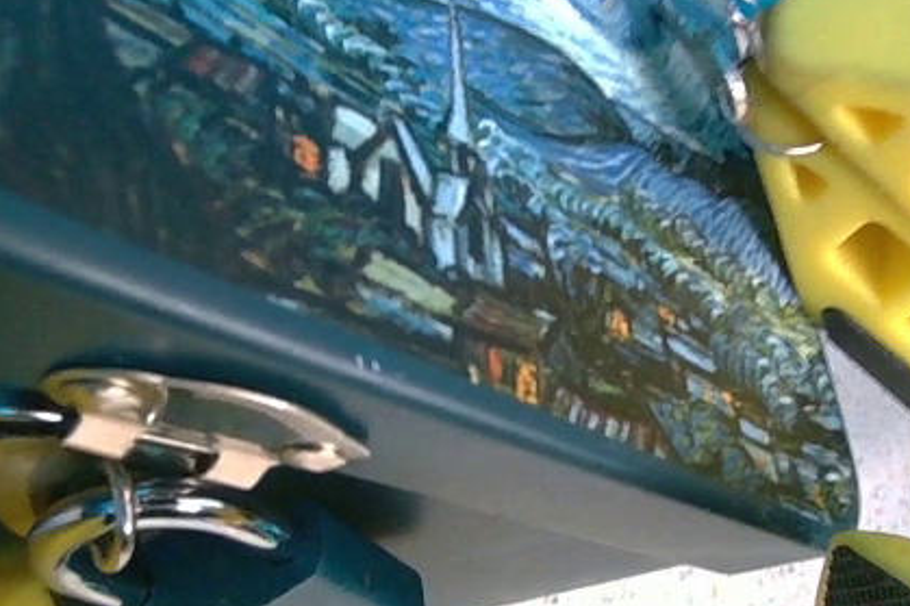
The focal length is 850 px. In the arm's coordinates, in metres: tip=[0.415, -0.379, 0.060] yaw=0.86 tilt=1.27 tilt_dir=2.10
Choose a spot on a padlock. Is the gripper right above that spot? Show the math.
Padlock: pixel (259, 578)
Spot straight below the gripper: (478, 574)
Error right in the picture ≈ -0.026 m
Error up in the picture ≈ -0.005 m
Picture right, in the arm's axes = (cos(yaw), sin(yaw)) = (cos(0.86), sin(0.86)) = (0.652, 0.758)
Picture up, in the arm's axes = (-sin(yaw), cos(yaw)) = (-0.758, 0.652)
Move = error right * picture right + error up * picture up = -0.026 * (0.652, 0.758) + (-0.005) * (-0.758, 0.652) = (-0.013, -0.023) m
New position = tip + move = (0.415, -0.379) + (-0.013, -0.023) = (0.402, -0.402) m
Length of the move = sqrt((-0.013)^2 + (-0.023)^2) = 0.026 m
Lined up (within 0.02 m)? 0.026 >= 0.02, so no
